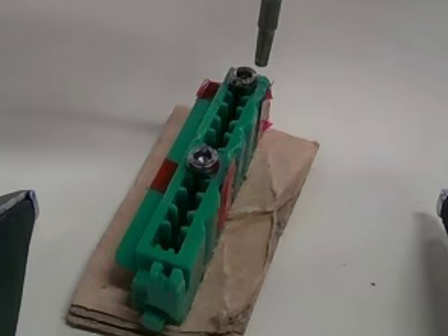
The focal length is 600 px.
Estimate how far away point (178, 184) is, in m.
0.095
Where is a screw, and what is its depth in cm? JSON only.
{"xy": [204, 158], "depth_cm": 9.8}
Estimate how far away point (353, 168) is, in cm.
11.6
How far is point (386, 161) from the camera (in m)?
0.117
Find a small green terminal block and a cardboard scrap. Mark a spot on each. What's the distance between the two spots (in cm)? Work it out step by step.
Small green terminal block: pixel (170, 239), depth ≈ 9.3 cm
Cardboard scrap: pixel (228, 292), depth ≈ 9.6 cm
Difference across the image ≈ 1.3 cm
Depth difference = 9.6 − 9.3 = 0.3 cm
Distance = √(difference across the image² + depth difference²) = √(1.3² + 0.3²) = 1.3 cm
